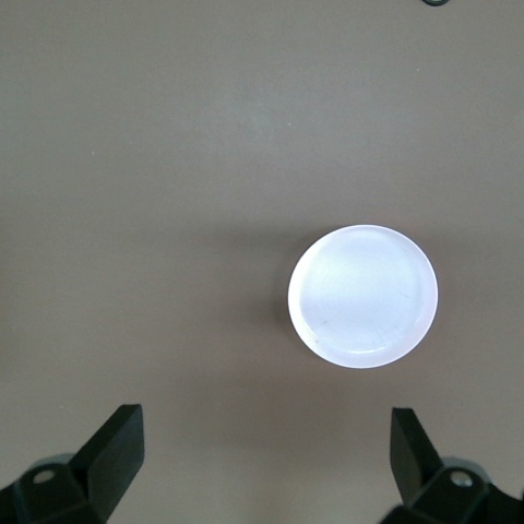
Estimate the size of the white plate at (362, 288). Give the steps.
Physical size ≈ 18.6 cm
Edge pixels: (288, 296), (437, 296)
Apparent size = 437 - 288 = 149 px
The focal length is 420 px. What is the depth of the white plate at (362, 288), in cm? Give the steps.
Distance = focal length * physical size / apparent size = 420 * 18.6 / 149 = 52.4 cm
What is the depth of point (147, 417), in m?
0.583
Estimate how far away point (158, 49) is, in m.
0.489
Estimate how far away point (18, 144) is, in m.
0.512
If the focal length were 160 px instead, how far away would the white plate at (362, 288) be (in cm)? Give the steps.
Distance = focal length * physical size / apparent size = 160 * 18.6 / 149 = 20.0 cm
